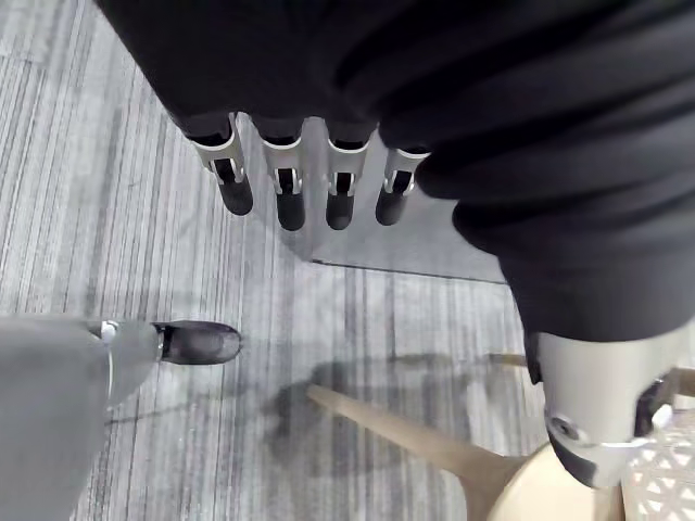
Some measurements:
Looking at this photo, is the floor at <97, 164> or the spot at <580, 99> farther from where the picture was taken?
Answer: Farther: the floor at <97, 164>
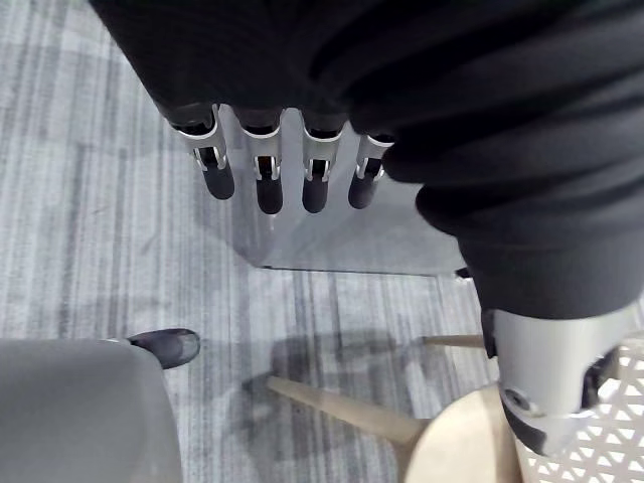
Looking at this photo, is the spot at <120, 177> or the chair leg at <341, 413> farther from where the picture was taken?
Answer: Farther: the spot at <120, 177>
